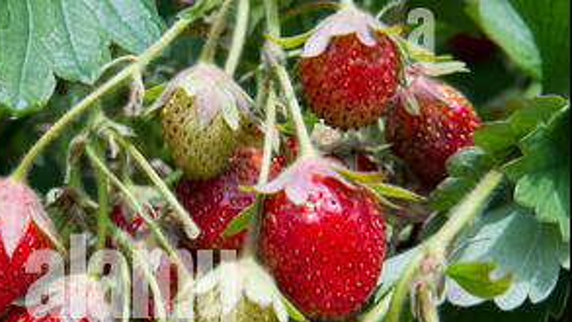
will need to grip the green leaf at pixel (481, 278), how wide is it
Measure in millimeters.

8

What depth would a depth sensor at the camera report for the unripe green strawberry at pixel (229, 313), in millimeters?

330

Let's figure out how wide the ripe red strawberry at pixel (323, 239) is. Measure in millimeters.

31

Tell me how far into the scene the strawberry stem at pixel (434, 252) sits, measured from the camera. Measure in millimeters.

329

